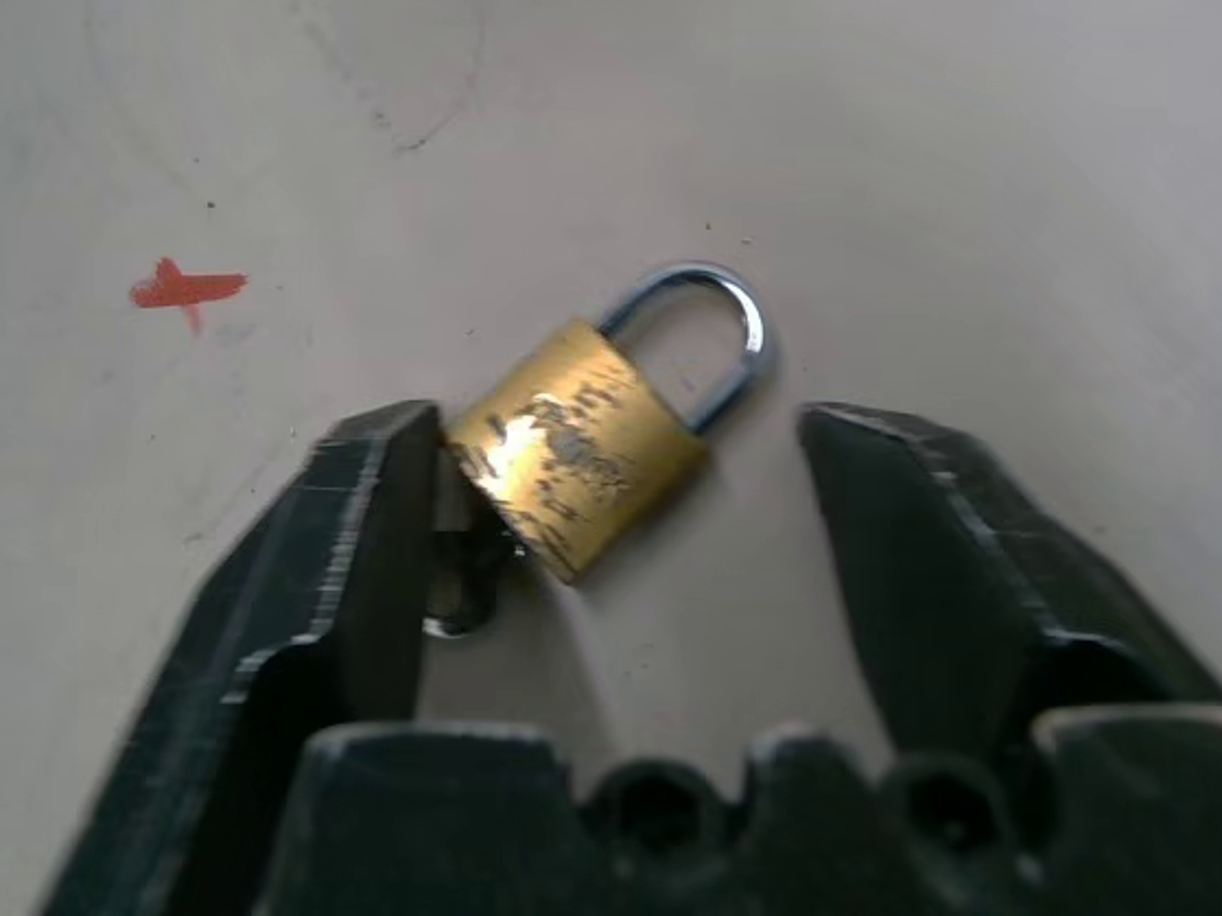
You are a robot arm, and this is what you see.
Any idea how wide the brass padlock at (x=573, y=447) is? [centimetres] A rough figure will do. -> Around 2 centimetres
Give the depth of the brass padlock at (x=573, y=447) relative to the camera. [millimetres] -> Around 97 millimetres
